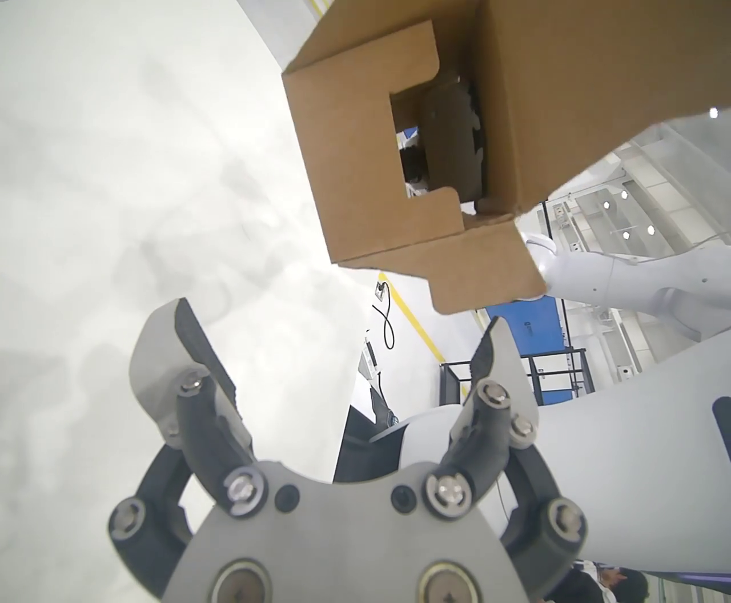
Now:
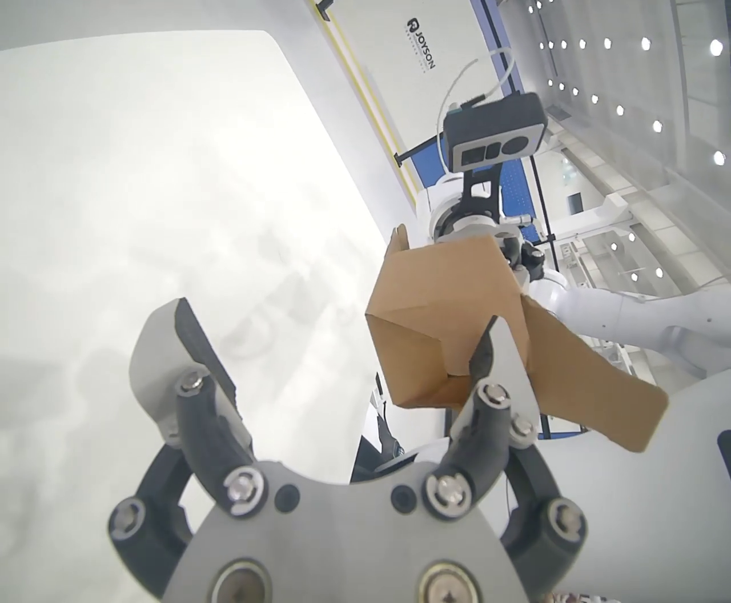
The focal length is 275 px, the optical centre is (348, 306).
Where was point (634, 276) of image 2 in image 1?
[625, 234]
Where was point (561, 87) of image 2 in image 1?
hidden
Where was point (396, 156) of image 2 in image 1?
hidden
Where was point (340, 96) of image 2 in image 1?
hidden
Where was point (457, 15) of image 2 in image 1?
out of view
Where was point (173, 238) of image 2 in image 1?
[121, 209]
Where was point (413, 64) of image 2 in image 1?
hidden
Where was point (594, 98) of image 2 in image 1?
hidden
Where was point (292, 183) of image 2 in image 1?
[260, 143]
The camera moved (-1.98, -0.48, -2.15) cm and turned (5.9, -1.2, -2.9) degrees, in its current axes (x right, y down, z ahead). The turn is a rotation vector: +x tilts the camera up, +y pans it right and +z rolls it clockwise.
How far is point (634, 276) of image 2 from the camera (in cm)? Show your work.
Same point in image 1: (625, 234)
Lens distortion: too large to triangulate
Depth by eye: about 410.6 cm
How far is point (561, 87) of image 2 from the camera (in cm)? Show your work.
Same point in image 1: hidden, so can't triangulate
Depth by eye: about 468.4 cm
